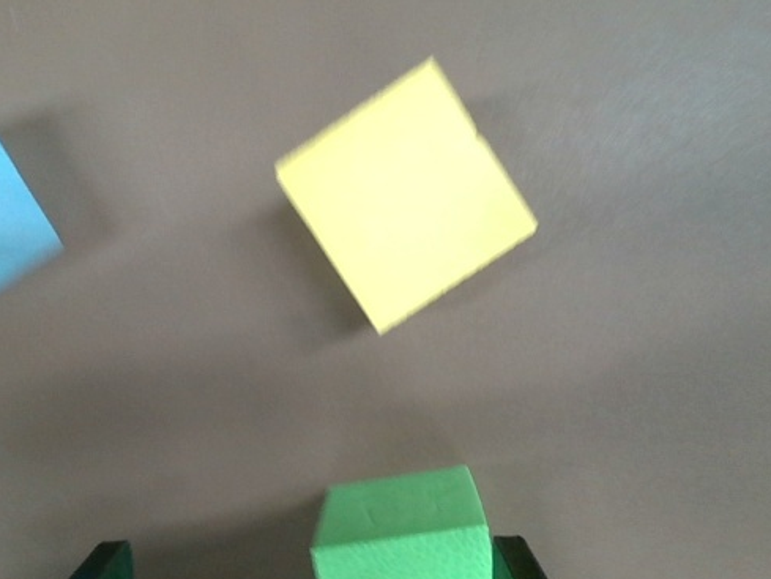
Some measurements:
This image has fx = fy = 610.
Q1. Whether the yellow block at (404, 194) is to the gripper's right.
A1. yes

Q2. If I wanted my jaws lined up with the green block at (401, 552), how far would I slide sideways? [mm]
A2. right: 27 millimeters

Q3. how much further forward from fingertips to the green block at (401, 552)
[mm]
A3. 34 millimeters

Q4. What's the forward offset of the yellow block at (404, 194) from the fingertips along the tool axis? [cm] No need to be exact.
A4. 4 centimeters

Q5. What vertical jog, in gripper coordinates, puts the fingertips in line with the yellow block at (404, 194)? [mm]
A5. up: 98 millimeters

